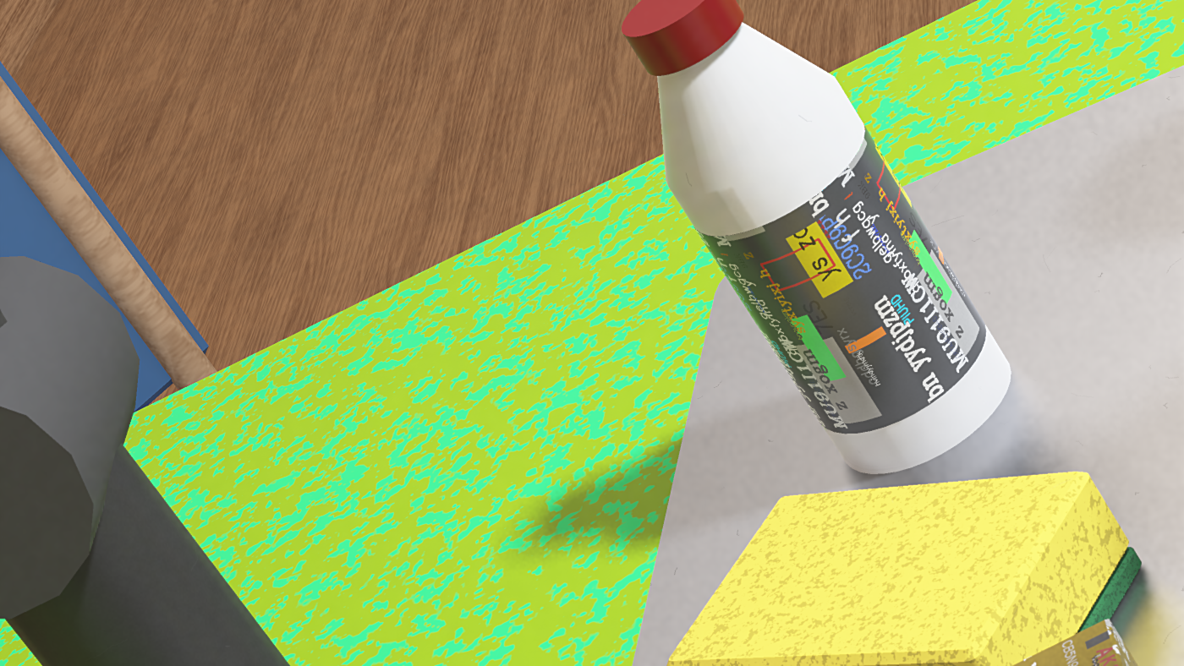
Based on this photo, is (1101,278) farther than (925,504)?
Yes

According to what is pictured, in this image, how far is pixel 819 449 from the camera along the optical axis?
37.65 inches

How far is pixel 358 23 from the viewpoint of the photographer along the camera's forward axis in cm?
458.1

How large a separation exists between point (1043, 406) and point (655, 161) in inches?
12.26

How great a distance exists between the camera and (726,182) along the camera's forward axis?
0.88m

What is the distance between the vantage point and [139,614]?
2.674ft

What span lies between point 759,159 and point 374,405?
0.31 m

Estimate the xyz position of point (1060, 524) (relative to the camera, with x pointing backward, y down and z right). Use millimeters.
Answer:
(-799, 46, 112)

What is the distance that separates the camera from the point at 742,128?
0.88 meters

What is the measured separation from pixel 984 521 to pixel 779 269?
0.11m

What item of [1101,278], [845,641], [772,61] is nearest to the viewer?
[845,641]

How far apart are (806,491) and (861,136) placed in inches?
4.27

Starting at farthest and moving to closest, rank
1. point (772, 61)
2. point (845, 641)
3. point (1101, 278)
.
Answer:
point (1101, 278) > point (772, 61) > point (845, 641)

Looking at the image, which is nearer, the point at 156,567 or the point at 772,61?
the point at 156,567

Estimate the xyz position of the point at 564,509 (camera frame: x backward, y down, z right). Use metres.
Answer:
(-1.015, 0.053, -0.008)

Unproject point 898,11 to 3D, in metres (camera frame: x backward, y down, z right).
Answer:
(-3.607, -0.347, 0.331)

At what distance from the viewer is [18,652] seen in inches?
45.16

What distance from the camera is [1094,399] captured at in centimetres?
89.7

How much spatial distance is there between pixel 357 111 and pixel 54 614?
3.50 metres

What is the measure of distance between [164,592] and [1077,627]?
0.727 ft

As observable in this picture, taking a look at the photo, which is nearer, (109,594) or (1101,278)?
(109,594)

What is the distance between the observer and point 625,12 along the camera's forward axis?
405.6cm

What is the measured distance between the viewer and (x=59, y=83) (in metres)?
5.13
